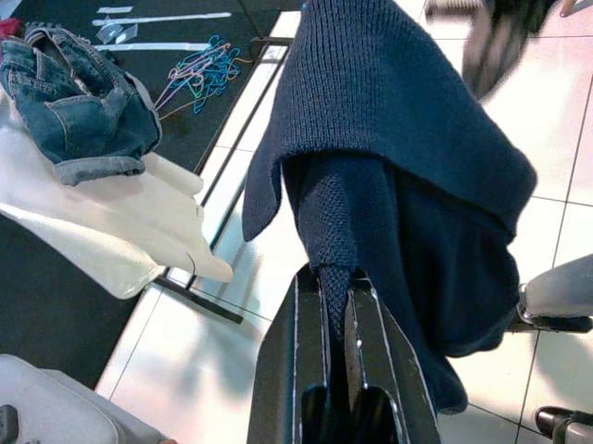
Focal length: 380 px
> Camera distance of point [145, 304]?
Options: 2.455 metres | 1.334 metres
1.334 metres
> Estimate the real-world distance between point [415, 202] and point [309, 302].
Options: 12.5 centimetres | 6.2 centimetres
6.2 centimetres
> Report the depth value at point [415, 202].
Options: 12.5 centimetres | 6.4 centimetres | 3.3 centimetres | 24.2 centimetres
12.5 centimetres
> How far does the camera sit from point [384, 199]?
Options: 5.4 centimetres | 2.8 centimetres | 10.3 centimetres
10.3 centimetres
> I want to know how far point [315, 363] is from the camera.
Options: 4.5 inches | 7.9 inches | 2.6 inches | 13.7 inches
2.6 inches
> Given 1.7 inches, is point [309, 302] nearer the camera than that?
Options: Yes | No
No
